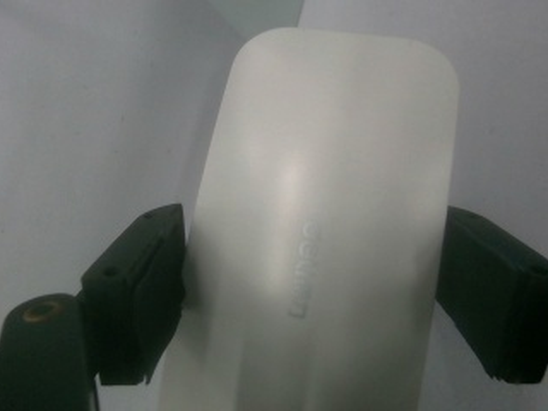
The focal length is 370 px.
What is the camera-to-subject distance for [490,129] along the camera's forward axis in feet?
0.387

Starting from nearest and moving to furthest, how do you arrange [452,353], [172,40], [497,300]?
1. [497,300]
2. [452,353]
3. [172,40]

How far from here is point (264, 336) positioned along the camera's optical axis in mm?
78

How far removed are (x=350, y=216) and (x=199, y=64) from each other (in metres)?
0.088

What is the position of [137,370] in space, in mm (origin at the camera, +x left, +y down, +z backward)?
(26, 31, -69)

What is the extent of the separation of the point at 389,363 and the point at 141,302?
5.4cm

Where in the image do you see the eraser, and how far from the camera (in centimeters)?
(327, 154), 8.4 centimeters

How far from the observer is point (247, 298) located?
8.0 centimetres

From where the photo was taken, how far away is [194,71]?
0.443 ft

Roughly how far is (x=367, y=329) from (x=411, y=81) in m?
0.058

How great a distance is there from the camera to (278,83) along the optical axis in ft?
0.292

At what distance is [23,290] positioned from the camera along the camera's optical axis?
5.14 inches

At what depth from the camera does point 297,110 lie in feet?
0.285

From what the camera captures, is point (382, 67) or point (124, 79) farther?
point (124, 79)

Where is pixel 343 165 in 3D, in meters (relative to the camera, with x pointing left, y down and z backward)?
(-0.016, -0.009, -0.084)

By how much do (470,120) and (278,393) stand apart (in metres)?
0.100

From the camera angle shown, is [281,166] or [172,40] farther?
[172,40]

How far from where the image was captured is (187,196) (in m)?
0.128
